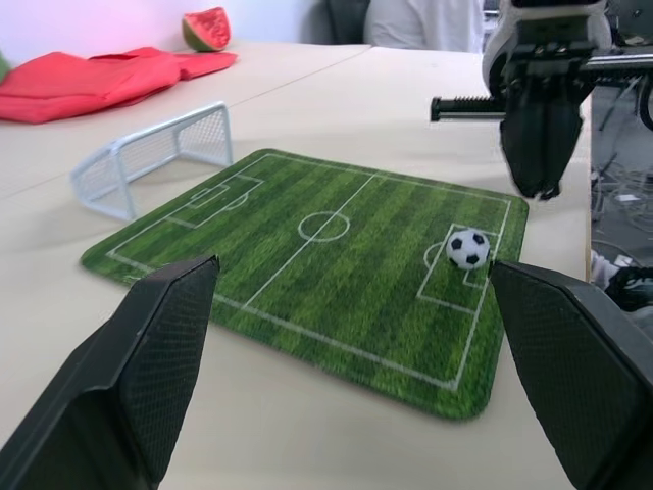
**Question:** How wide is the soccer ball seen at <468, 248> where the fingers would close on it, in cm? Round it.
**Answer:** Maybe 2 centimeters.

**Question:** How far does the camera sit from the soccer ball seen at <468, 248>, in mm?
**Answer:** 206 millimeters, roughly.

